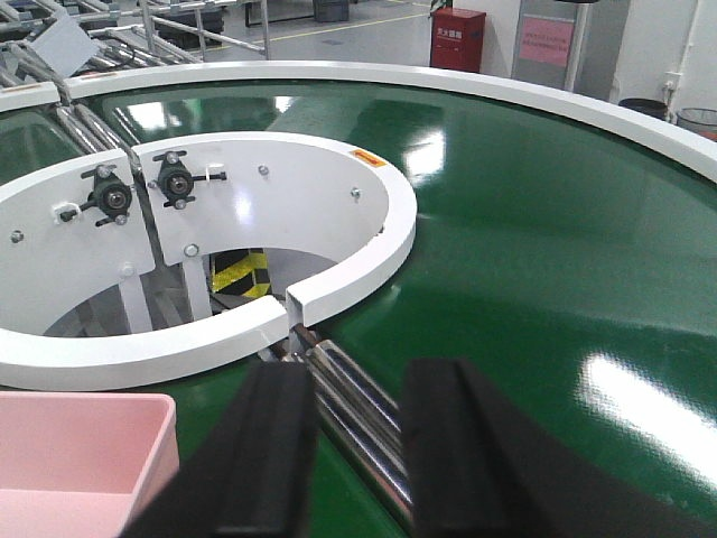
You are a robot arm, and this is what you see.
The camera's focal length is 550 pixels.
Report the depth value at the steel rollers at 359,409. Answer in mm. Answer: About 515 mm.
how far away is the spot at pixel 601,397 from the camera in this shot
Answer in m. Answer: Depth: 0.527 m.
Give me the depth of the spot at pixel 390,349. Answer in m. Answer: It's roughly 0.587 m from the lens.
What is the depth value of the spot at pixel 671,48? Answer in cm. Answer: About 283.0 cm from the camera.
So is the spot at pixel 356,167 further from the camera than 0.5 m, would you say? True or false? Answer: true
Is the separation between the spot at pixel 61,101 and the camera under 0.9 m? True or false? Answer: false
